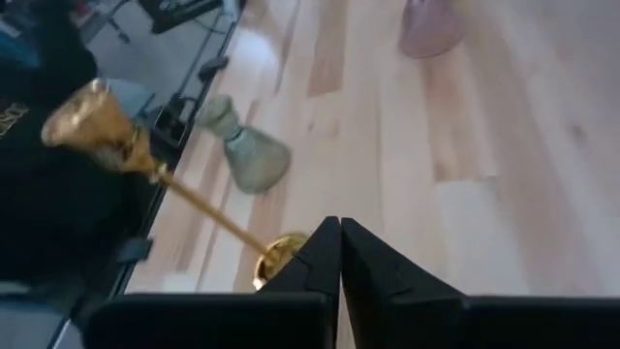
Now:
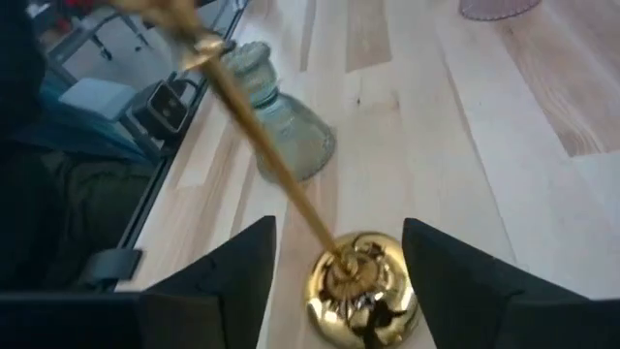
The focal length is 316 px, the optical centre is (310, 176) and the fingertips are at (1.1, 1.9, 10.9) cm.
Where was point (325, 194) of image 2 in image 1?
[278, 201]
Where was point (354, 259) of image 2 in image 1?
[280, 251]
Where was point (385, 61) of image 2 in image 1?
[336, 90]
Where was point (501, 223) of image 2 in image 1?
[383, 228]
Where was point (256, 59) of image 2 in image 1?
[223, 109]
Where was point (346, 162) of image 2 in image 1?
[295, 177]
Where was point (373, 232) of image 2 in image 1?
[300, 232]
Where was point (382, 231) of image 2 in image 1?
[304, 231]
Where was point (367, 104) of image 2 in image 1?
[317, 129]
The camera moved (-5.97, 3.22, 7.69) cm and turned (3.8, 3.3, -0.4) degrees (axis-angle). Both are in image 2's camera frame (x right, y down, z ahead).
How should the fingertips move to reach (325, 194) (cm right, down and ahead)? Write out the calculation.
Same point in image 1: (278, 201)
Lens distortion: small
With the camera's turn undone = (278, 201) rotated by (-3.8, -3.3, 0.4) degrees = (259, 222)
Parallax in x = 259 − 325 = -66 px
Pixels from centre = 259 − 310 = -51 px
Depth = (focal length × move right − pixels from centre × move ahead) ÷ parallax = (316 × (-5.97) − (-51) × 7.69) ÷ (-66) = (-1886.52 − (-392.19)) ÷ (-66) = -1494.33 ÷ (-66) = 22.6 cm
Right of the camera = (x − centre x) × depth ÷ focal length = (325 − 310) × 22.6 ÷ 316 = 1.1 cm
Down from the camera = (y − centre y) × depth ÷ focal length = (194 − 176) × 22.6 ÷ 316 = 1.3 cm
Offset = (right, down, depth) − fingertips = (1.1, 1.3, 22.6) − (1.1, 1.9, 10.9) = (0.0, -0.6, 11.7) cm
If I closed now, would that point be between the fingertips? no
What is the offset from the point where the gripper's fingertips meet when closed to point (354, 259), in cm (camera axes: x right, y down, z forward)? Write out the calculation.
Same point in image 1: (280, 251)
Lens distortion: small
With the camera's turn undone = (280, 251) rotated by (-3.8, -3.3, 0.4) degrees = (260, 274)
Parallax in x = 260 − 354 = -94 px
Pixels from centre = 260 − 310 = -50 px
Depth = (focal length × move right − pixels from centre × move ahead) ÷ parallax = (316 × (-5.97) − (-50) × 7.69) ÷ (-94) = (-1886.52 − (-384.5)) ÷ (-94) = -1502.02 ÷ (-94) = 16.0 cm
Right of the camera = (x − centre x) × depth ÷ focal length = (354 − 310) × 16.0 ÷ 316 = 2.2 cm
Down from the camera = (y − centre y) × depth ÷ focal length = (259 − 176) × 16.0 ÷ 316 = 4.2 cm
Offset = (right, down, depth) − fingertips = (2.2, 4.2, 16.0) − (1.1, 1.9, 10.9) = (1.1, 2.3, 5.1) cm
If I closed now, would that point be between the fingertips? no
